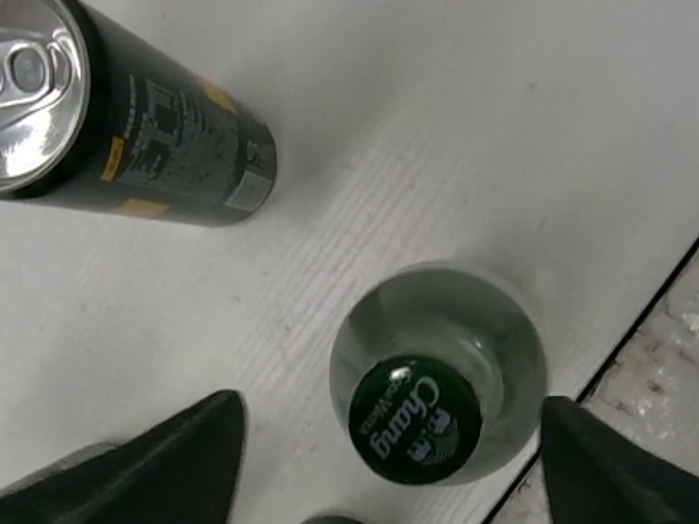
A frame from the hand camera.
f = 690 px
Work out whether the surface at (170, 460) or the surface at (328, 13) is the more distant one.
surface at (328, 13)
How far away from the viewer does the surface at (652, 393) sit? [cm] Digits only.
27.5
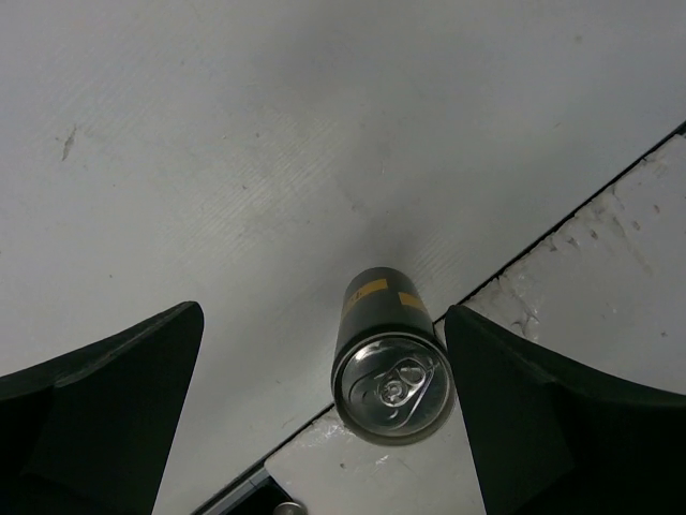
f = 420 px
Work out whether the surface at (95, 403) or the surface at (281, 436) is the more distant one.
surface at (281, 436)
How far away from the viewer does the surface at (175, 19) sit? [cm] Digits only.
29.6
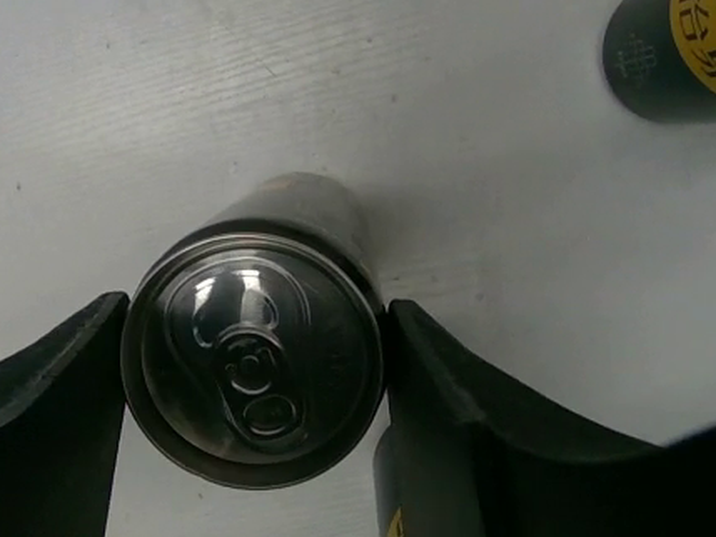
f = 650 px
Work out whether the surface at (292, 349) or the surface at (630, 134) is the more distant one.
surface at (630, 134)
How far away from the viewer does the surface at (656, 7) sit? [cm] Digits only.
21.5
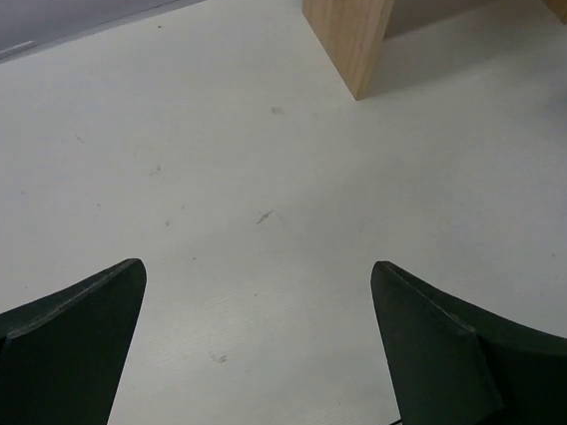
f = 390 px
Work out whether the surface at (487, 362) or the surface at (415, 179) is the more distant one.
surface at (415, 179)
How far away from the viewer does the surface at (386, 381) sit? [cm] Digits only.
44.8
